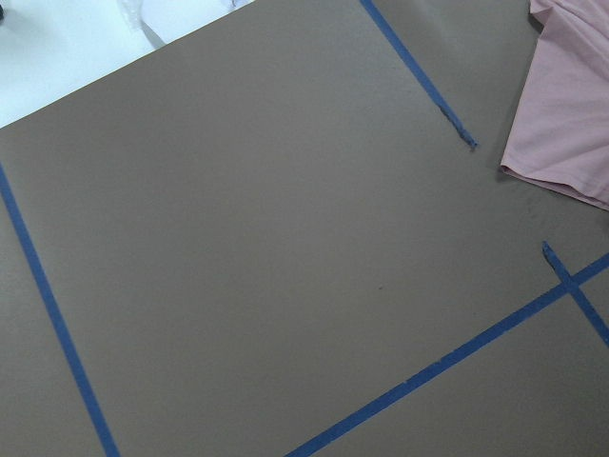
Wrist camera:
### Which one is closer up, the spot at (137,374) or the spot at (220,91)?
Should be the spot at (137,374).

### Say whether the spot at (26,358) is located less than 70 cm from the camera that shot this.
yes

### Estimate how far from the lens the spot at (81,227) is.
It's roughly 40.9 cm from the lens.

